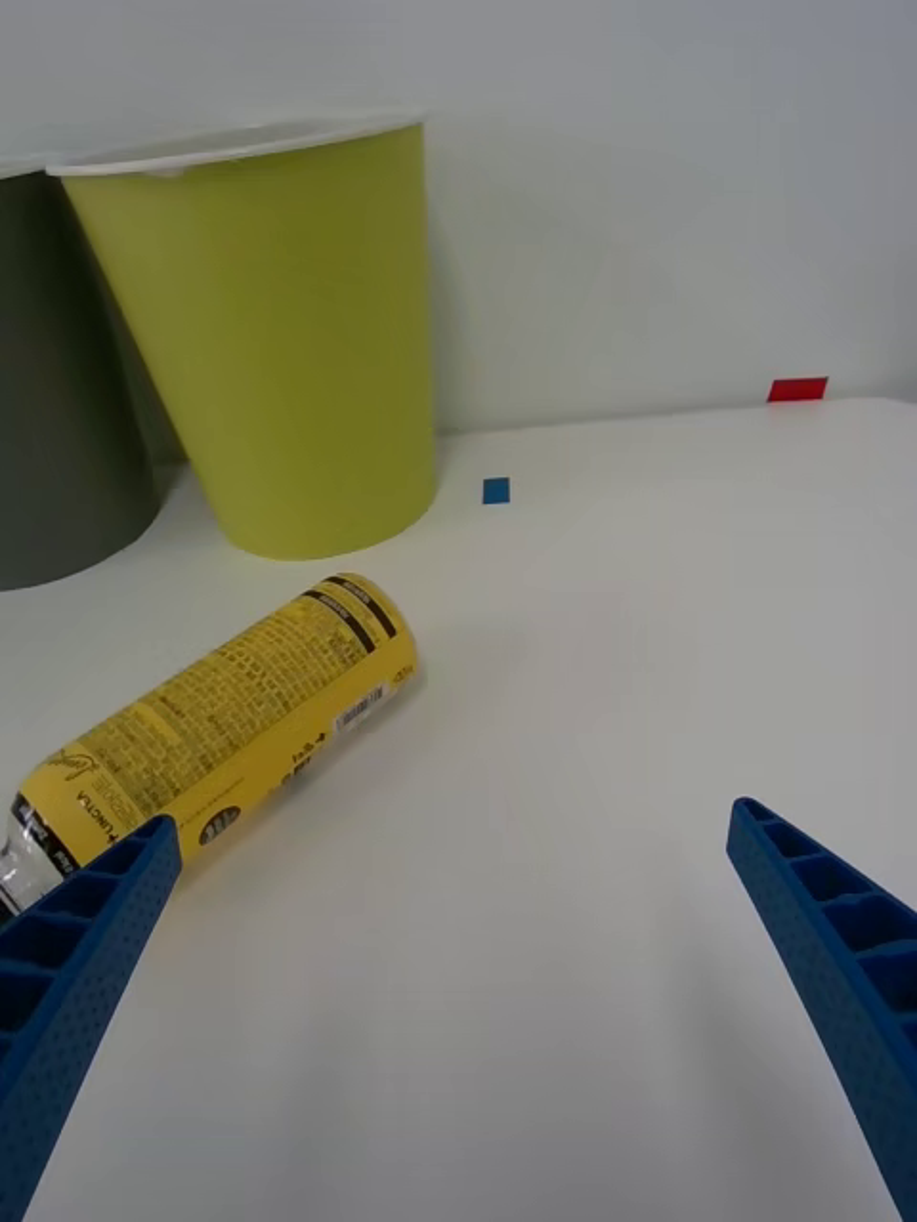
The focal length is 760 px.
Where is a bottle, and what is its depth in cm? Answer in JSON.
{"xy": [230, 736], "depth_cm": 29.1}
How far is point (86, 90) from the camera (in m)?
0.480
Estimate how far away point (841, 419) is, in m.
0.580
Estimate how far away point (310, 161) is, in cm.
34.0
